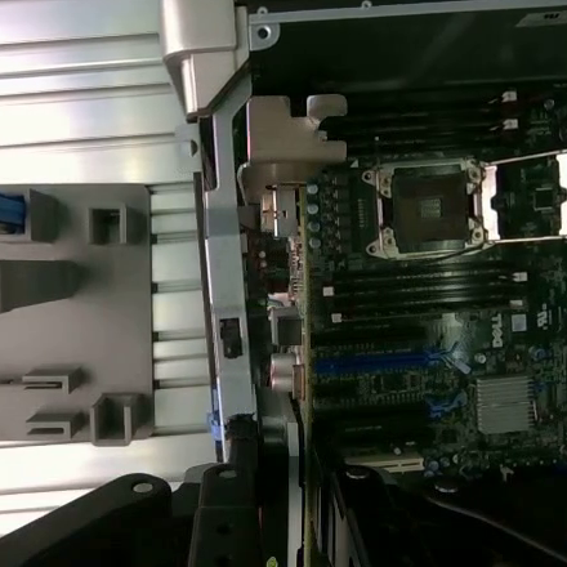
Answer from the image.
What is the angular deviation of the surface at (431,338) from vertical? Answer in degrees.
Around 87°

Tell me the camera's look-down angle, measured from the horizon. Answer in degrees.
Around 86°

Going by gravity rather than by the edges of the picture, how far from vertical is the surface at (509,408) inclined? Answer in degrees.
Around 87°

